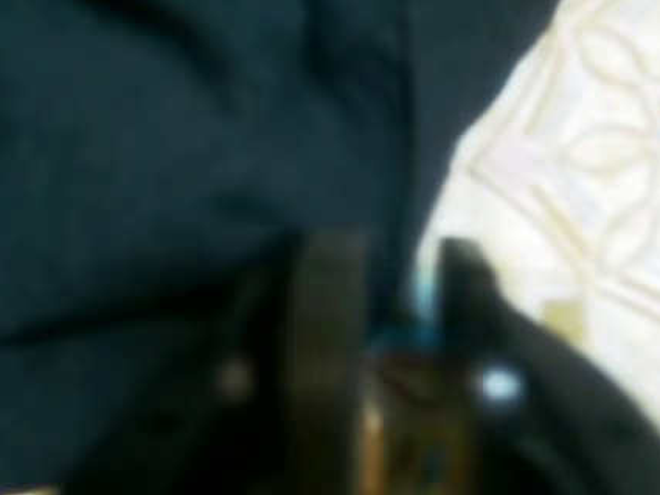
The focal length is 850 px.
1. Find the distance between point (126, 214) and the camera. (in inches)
Around 5 inches
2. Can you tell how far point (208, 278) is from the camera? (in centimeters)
Around 13 centimeters
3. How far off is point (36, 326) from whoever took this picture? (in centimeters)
Around 13 centimeters
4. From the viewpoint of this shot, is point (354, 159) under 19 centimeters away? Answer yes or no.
Yes
